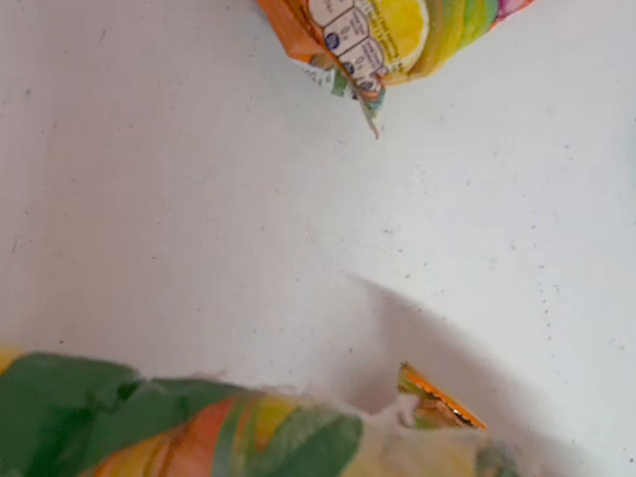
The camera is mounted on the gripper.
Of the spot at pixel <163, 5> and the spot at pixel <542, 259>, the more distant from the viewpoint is the spot at pixel <542, 259>.
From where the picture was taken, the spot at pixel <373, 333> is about 23.4 centimetres away.
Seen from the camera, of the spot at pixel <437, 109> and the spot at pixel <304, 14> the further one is the spot at pixel <437, 109>.
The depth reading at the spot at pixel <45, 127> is 18.1 centimetres.
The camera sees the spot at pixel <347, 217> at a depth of 22.8 centimetres.
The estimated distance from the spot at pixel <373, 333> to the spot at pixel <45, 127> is 12.5 centimetres.
